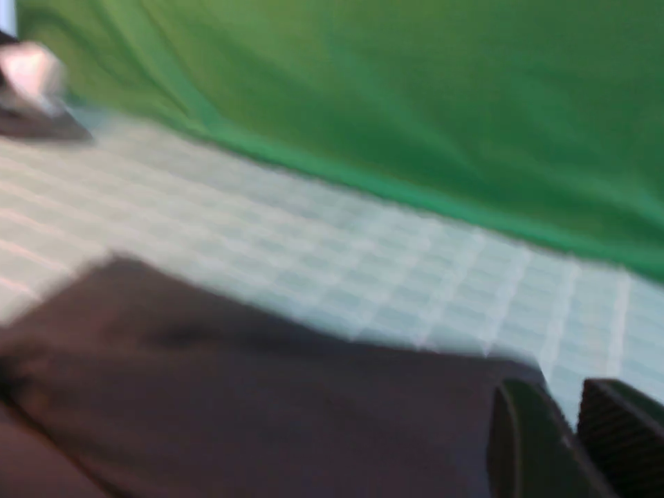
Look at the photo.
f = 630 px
Question: Compute the depth of the point at x=457, y=472 in camera coordinates. Report lengths in meters.
Answer: 0.382 m

Question: is the point at x=569, y=354 closer than 0.8 m to the camera
(yes/no)
Answer: yes

Question: I need to know which is nearer the camera, the point at x=286, y=144 or the point at x=436, y=56.
Answer: the point at x=436, y=56

